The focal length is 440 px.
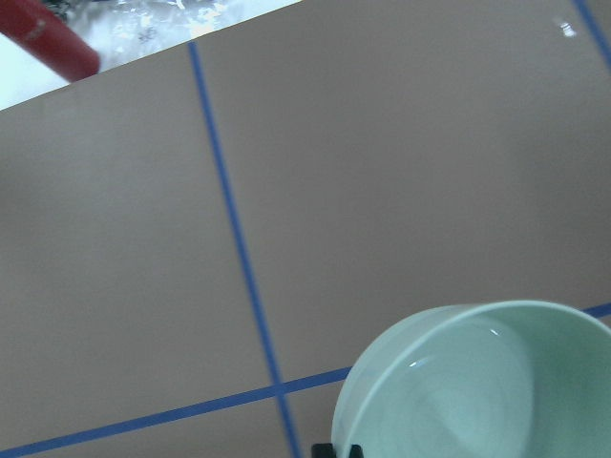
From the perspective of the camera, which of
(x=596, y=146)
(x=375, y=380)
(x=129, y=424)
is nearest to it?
(x=375, y=380)

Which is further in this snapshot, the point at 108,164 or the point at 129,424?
the point at 108,164

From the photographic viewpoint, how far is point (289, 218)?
447mm

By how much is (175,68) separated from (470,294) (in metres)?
0.400

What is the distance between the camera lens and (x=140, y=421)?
0.437 m

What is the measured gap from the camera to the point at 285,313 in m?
0.430

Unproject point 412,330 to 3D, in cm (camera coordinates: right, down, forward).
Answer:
(4.6, 4.3, 19.2)

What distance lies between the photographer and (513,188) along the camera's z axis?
1.349ft

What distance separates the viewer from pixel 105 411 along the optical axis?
17.55 inches

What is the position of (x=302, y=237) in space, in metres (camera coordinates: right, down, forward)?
(-0.004, 0.005, 0.441)

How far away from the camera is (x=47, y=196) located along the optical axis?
50.9 cm

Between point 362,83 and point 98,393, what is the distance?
16.42 inches

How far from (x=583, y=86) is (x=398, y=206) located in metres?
0.206

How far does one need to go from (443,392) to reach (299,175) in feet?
0.947

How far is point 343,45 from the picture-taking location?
47.4 centimetres

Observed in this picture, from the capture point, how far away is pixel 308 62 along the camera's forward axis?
477 millimetres

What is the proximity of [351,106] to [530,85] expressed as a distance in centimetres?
17.2

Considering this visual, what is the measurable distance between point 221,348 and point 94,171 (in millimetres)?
250

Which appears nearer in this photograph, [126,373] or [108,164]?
[126,373]

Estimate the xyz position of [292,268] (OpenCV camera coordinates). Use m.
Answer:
(-0.013, 0.036, 0.437)

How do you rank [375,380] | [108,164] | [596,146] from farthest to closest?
[108,164]
[596,146]
[375,380]

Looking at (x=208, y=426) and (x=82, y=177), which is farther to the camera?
(x=82, y=177)

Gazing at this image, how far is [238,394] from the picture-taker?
424mm
